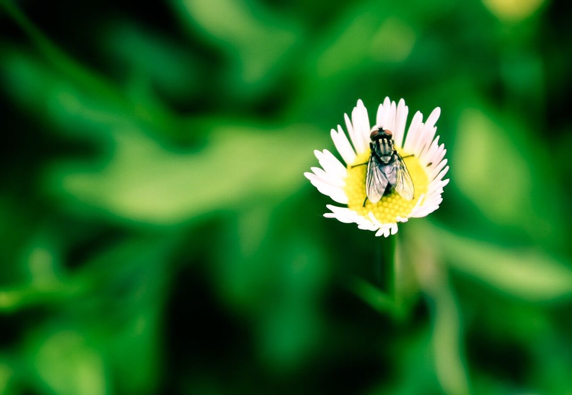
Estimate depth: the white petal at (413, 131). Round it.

9 cm.

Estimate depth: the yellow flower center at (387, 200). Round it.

9 cm.

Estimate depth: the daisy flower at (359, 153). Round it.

9 cm.

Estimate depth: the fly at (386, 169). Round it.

9 cm.

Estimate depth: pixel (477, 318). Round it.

11 cm.

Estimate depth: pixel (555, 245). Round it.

11 cm.

